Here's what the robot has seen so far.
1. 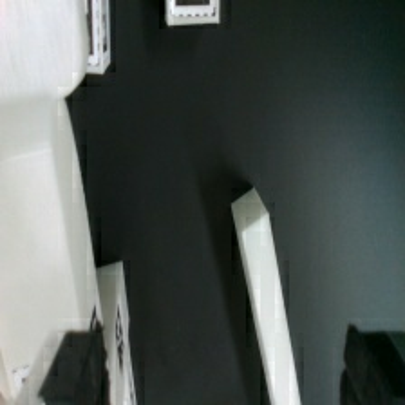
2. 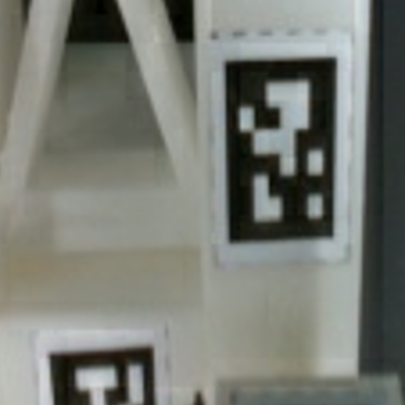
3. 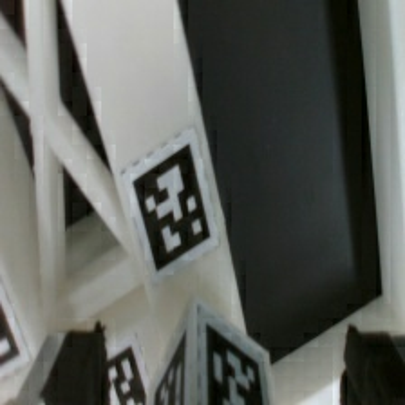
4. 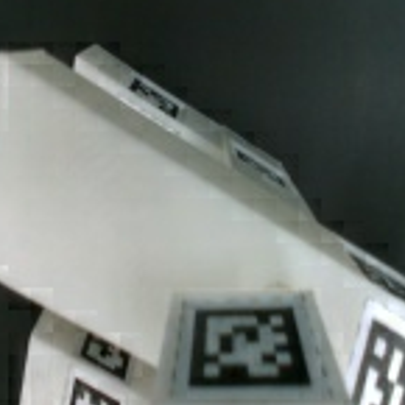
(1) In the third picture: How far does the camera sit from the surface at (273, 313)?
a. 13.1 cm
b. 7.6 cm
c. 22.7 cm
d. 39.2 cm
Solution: c
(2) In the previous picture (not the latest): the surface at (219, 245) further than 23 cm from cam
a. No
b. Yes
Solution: a
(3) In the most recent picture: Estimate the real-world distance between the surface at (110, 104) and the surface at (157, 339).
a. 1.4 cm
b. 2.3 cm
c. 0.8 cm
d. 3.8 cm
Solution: d
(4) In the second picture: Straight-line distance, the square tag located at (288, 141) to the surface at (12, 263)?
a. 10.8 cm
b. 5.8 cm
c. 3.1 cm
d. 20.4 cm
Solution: b
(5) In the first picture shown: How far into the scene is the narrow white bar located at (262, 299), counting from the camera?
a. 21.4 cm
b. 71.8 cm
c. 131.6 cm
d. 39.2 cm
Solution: a
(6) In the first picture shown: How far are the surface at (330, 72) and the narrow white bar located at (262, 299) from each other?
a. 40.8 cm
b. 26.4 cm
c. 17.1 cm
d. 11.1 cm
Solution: d
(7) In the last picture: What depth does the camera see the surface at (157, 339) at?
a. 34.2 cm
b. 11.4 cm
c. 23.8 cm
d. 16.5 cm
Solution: b
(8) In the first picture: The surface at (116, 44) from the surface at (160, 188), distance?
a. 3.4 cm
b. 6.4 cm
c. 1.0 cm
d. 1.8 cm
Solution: b
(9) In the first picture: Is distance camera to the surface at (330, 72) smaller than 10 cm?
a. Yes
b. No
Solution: b
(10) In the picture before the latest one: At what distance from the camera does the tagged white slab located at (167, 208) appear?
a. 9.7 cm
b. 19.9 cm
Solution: a
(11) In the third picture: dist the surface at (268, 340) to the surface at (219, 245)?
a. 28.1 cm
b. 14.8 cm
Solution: b
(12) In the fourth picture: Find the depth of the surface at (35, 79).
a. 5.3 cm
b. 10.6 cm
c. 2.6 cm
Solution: b
